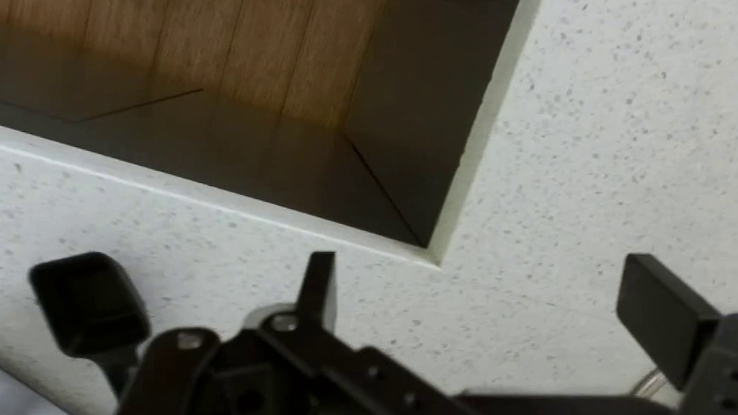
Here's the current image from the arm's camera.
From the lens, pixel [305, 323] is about 0.12 meters away.
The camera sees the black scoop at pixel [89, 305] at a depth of 0.27 meters.
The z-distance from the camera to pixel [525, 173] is 0.30 meters.
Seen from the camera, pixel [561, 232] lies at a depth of 0.31 meters.
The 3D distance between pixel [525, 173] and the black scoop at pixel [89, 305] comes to 0.24 meters.
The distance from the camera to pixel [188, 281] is 0.29 meters.
